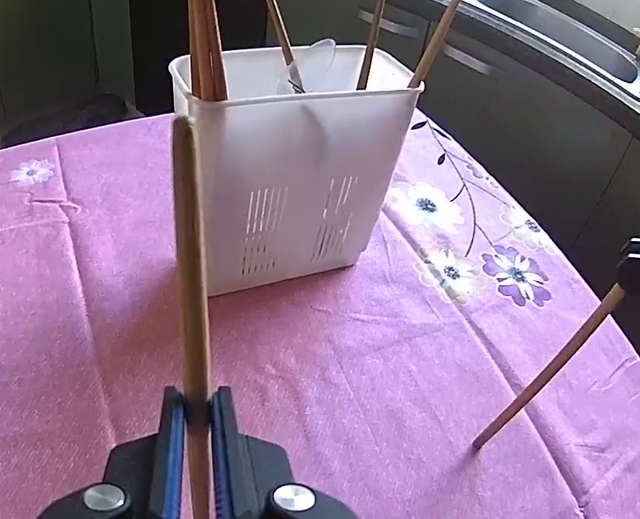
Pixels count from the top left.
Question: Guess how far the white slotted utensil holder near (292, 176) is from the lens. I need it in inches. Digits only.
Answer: 11.3

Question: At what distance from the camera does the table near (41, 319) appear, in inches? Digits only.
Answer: 11.8

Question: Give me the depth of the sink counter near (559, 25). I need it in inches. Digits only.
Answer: 39.0

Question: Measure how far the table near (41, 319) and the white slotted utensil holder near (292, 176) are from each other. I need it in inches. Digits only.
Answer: 7.9

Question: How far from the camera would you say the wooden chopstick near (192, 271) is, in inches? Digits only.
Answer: 4.9

